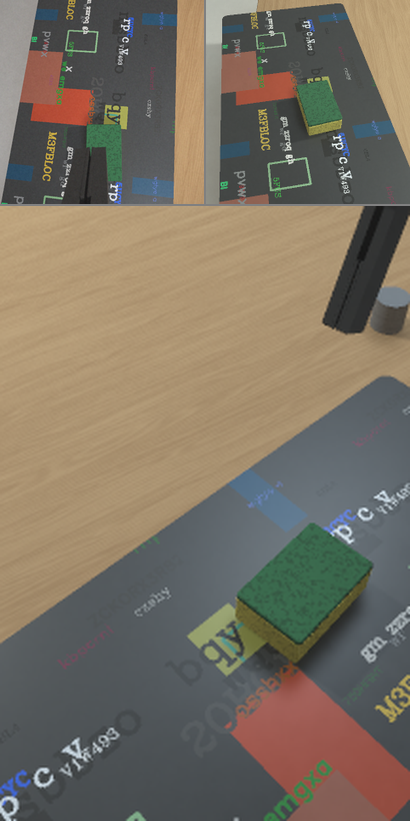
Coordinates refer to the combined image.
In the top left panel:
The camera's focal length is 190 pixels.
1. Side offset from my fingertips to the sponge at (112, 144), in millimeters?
right by 25
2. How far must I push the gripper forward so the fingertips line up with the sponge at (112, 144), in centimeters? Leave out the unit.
22.5
